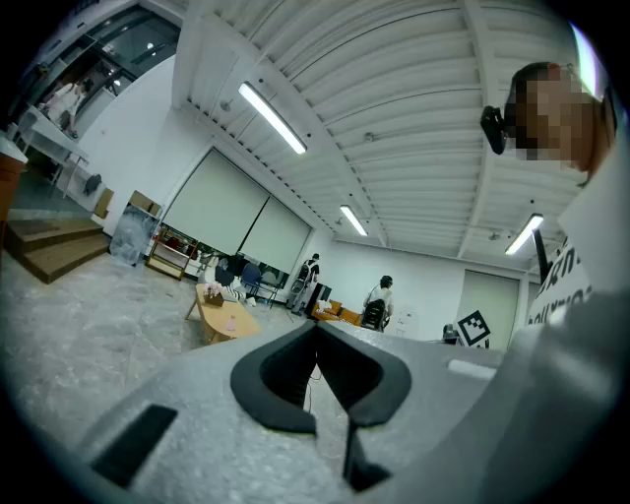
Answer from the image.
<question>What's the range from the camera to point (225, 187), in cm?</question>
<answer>284.2 centimeters</answer>
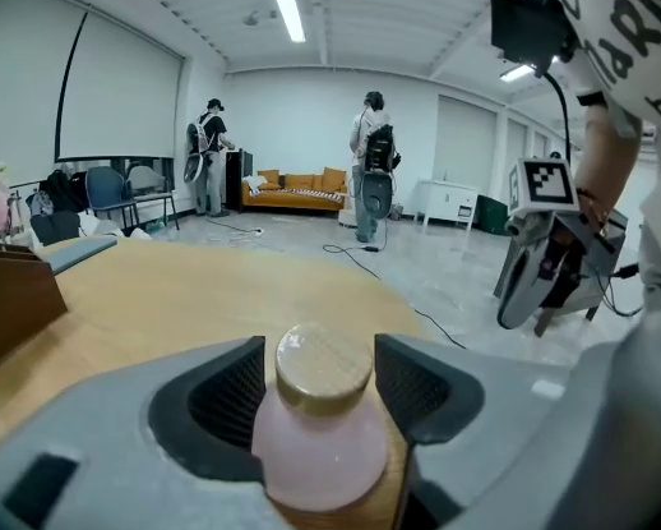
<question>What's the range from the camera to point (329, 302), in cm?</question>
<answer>25.7 centimeters</answer>
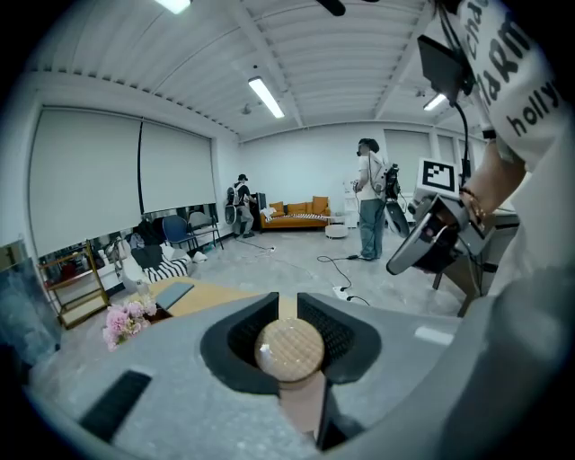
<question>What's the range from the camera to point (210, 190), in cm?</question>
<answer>302.2 centimeters</answer>
